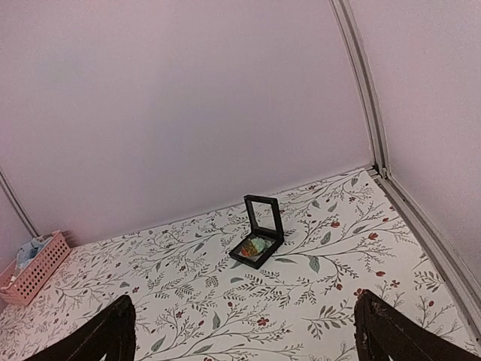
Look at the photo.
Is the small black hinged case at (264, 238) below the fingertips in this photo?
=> no
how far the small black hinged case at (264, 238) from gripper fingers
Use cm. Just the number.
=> 34.9
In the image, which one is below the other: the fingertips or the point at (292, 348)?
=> the point at (292, 348)
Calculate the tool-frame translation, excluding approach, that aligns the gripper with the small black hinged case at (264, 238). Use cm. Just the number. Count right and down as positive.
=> 3.9, 19.2
